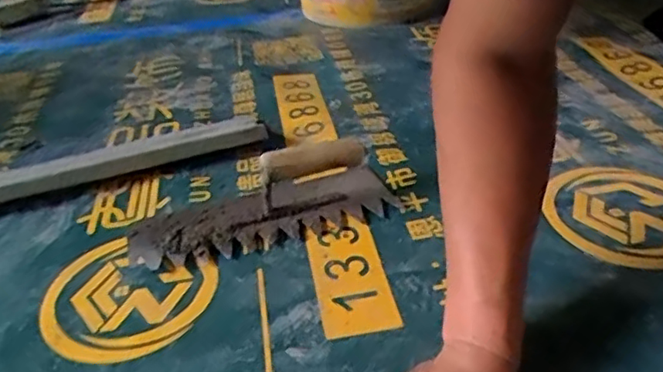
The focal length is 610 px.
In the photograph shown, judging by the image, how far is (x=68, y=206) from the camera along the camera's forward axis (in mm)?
685

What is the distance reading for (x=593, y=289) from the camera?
1.762ft

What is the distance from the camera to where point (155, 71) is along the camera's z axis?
3.339 ft

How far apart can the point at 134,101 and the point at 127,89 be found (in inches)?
2.12

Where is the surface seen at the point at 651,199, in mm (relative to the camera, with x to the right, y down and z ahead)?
(331, 14, 633)

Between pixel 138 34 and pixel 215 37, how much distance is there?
0.617 feet

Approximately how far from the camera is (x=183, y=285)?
22.34 inches

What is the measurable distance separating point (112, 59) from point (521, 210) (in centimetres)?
89.5

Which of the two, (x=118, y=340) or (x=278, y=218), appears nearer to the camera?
(x=118, y=340)

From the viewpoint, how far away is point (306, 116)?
2.742 feet

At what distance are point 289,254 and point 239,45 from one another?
603 millimetres

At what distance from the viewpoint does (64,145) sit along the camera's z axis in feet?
2.622

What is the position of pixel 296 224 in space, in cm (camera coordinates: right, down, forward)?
(-3.6, 4.0, 63.1)

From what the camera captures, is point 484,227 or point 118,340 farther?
point 118,340

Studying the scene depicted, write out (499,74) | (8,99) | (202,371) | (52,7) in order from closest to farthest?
1. (499,74)
2. (202,371)
3. (8,99)
4. (52,7)

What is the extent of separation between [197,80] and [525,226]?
0.668 m

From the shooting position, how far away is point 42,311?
547mm

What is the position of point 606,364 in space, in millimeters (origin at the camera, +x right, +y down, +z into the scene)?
(209, 136, 464)

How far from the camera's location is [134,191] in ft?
2.338

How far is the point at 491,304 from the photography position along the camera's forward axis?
1.386ft

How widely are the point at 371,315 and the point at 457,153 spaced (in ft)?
0.552

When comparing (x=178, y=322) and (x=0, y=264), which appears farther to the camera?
(x=0, y=264)

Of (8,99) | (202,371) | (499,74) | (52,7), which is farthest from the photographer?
(52,7)
